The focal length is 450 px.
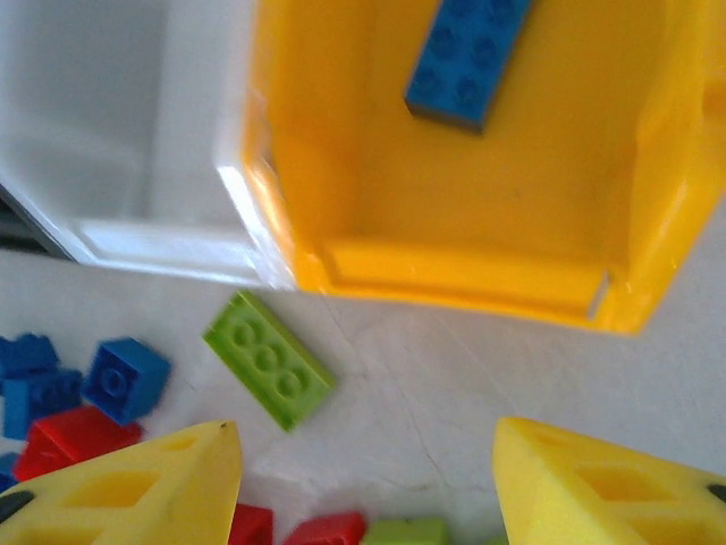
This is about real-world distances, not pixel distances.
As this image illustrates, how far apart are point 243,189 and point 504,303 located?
0.093 meters

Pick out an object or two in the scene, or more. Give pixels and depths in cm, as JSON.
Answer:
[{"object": "long blue brick", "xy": [465, 57], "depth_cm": 16.4}, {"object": "lime green brick", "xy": [269, 359], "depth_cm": 20.7}]

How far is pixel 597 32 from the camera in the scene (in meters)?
0.168

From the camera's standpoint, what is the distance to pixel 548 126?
174 millimetres

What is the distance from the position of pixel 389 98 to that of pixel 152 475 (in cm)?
17.1

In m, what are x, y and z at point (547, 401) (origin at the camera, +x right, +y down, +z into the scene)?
(0.075, 0.051, 0.177)

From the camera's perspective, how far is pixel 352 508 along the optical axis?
0.668 ft

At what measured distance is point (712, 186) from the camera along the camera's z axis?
0.316ft

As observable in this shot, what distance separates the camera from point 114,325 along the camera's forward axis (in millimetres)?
251

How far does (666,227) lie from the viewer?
10.7 centimetres

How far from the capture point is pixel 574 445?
75 millimetres

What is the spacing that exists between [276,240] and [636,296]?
0.113m

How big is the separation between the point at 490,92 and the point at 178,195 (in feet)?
0.531

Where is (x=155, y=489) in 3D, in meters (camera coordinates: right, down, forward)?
(-0.029, 0.031, 0.064)

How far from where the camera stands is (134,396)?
0.217m

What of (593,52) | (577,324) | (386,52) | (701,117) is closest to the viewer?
(701,117)

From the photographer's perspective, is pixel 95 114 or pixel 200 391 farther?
pixel 200 391

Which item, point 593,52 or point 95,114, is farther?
point 95,114
